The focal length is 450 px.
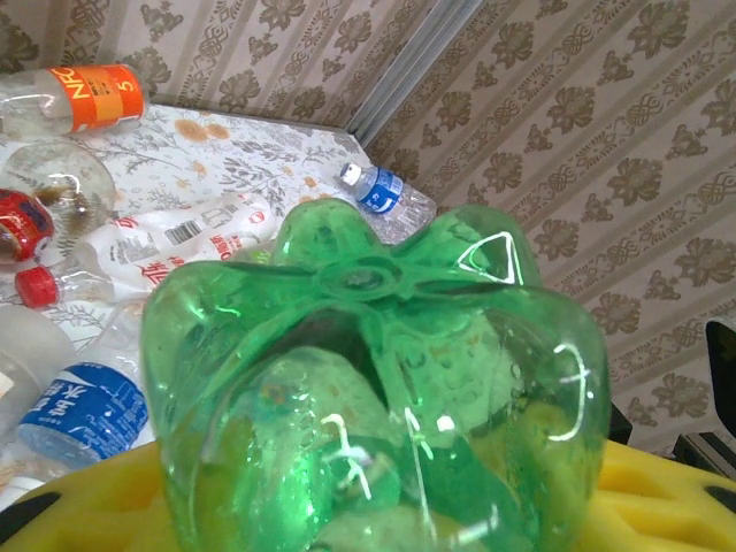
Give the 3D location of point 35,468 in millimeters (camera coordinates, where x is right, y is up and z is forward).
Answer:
(-209, -119, 276)

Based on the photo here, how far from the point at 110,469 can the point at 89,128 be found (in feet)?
1.58

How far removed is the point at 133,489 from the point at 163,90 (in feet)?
2.06

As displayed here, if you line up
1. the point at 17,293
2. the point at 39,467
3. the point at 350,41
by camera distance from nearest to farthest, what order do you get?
the point at 39,467 → the point at 17,293 → the point at 350,41

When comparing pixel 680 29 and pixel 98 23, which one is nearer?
pixel 98 23

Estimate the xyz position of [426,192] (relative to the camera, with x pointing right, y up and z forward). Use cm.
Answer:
(10.0, 15.6, 83.0)

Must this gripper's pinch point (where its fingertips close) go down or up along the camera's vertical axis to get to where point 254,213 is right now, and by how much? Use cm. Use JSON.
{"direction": "up", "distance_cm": 10.0}

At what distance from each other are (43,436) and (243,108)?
0.55 m

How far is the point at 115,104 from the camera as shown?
17.59 inches

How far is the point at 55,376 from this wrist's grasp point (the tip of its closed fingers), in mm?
279

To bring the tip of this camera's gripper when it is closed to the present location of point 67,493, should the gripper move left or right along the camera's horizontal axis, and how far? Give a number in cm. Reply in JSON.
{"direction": "left", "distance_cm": 4.5}

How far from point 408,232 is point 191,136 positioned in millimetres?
359

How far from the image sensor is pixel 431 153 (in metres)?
0.81

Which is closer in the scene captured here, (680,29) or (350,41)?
(680,29)

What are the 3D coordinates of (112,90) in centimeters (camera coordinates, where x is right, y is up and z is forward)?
(-25.9, 18.6, 44.2)

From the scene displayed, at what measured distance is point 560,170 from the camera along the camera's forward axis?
26.69 inches

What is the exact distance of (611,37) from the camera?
0.61m

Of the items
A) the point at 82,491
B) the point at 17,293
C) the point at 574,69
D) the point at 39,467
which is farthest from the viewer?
the point at 574,69

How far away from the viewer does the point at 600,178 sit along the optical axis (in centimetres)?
64.6

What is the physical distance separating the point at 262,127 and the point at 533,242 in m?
0.46

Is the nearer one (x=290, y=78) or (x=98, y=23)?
(x=98, y=23)

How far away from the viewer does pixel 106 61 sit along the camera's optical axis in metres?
0.51

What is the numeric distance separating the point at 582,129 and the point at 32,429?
0.71 m

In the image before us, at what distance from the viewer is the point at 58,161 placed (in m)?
0.39

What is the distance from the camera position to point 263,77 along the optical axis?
25.85 inches

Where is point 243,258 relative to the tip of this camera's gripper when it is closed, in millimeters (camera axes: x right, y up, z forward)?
(-124, 52, 331)

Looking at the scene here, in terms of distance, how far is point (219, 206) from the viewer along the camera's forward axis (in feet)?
1.52
